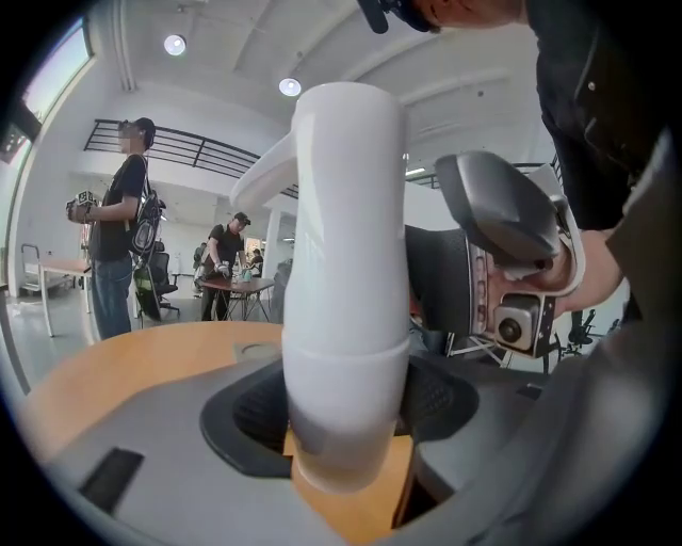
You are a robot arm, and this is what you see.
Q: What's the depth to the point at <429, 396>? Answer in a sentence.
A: Judging by eye, the point at <429, 396> is 176 mm from the camera.
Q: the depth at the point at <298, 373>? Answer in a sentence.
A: The point at <298, 373> has a depth from the camera of 174 mm.
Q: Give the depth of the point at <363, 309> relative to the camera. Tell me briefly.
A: The point at <363, 309> is at a depth of 172 mm.
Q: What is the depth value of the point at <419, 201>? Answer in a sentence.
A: The range from the camera to the point at <419, 201> is 2980 mm.
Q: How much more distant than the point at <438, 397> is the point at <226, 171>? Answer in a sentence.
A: The additional distance from the camera to the point at <226, 171>, beyond the point at <438, 397>, is 3781 mm.
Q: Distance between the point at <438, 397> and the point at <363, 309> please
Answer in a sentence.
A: The estimated distance from the point at <363, 309> to the point at <438, 397> is 177 mm.
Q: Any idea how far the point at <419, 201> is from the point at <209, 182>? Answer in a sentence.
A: A string stretched from the point at <419, 201> to the point at <209, 182> would measure 5633 mm.
